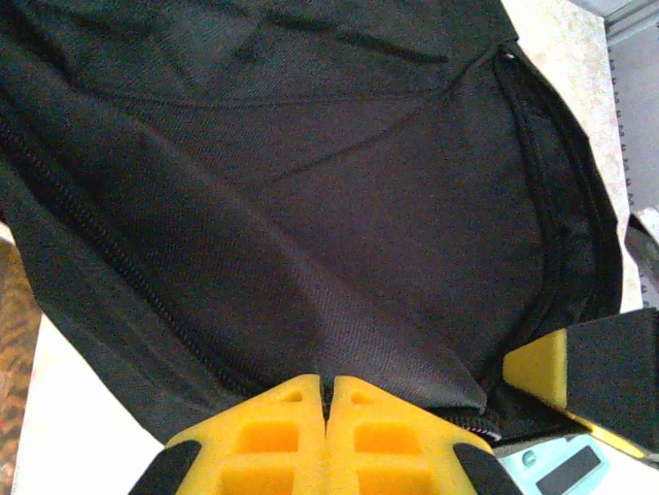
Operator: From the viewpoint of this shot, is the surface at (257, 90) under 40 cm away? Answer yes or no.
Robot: yes
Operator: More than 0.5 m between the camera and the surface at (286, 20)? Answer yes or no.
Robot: no
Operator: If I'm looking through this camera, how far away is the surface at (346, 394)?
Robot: 8.2 cm
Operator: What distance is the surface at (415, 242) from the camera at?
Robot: 29.0 cm
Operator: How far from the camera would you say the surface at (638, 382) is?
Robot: 16.2 cm
